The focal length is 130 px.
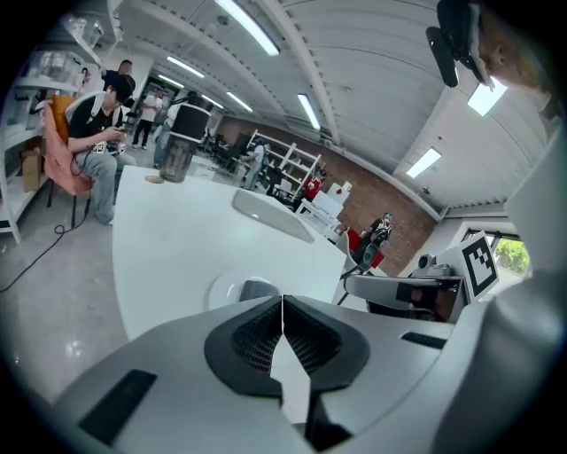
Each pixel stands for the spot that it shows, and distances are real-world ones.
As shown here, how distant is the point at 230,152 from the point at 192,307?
5.148 metres

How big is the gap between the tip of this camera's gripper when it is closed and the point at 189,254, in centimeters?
17.1

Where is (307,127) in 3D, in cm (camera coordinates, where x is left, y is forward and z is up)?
(-81.0, 366.5, 325.4)

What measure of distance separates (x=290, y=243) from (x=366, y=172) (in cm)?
430.1

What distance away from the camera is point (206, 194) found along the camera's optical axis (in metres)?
0.390

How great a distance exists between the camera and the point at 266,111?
3941 millimetres

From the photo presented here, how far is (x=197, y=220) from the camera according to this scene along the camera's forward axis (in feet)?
0.863

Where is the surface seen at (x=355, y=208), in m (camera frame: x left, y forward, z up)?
(-2.181, 3.699, 0.597)

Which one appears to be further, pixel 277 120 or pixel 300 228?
pixel 277 120

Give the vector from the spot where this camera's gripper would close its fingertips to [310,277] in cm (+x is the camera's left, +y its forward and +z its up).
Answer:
(-6.3, 21.9, -7.0)

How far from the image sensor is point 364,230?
3610mm

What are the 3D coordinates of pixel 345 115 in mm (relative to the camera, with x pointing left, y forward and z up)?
(-1428, 2331, 2551)

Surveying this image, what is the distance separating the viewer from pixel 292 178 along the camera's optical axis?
13.332 ft

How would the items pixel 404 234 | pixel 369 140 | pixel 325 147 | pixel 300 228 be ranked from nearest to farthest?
pixel 300 228 < pixel 369 140 < pixel 404 234 < pixel 325 147

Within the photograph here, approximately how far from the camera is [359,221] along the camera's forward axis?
367.2 cm

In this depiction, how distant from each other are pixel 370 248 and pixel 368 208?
1.401 meters

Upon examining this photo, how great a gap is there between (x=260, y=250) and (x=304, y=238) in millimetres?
252

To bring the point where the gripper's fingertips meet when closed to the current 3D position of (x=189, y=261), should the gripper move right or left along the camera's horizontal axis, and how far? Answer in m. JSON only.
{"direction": "left", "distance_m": 0.147}

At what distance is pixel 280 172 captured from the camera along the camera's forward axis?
3.286 metres

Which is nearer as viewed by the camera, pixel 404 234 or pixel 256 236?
pixel 256 236

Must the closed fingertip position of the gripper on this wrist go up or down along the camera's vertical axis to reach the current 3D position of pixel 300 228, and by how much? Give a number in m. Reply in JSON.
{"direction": "up", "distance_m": 0.055}

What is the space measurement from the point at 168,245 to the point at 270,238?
0.846ft

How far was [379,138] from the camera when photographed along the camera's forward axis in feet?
7.560

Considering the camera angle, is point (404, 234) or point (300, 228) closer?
point (300, 228)

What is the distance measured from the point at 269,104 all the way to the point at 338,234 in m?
4.854

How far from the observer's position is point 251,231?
0.357 m

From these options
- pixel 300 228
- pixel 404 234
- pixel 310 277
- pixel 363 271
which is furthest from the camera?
pixel 404 234
